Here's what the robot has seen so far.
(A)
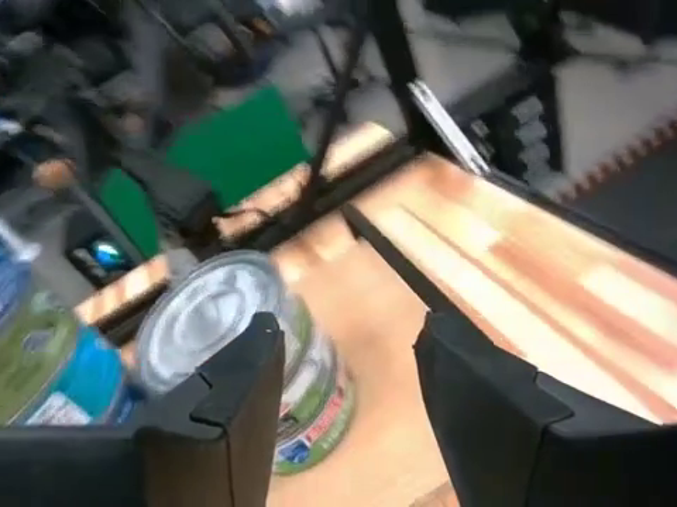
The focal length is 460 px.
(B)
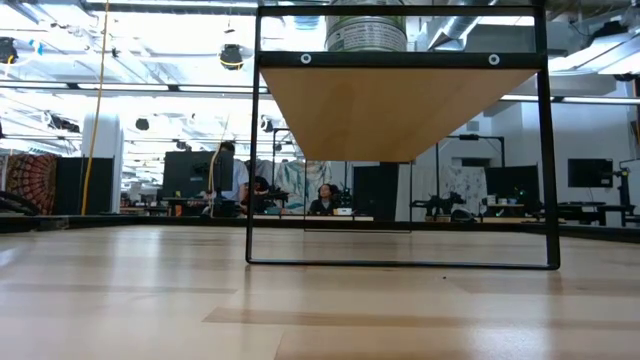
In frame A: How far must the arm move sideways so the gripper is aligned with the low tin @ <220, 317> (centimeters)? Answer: left: 5 cm
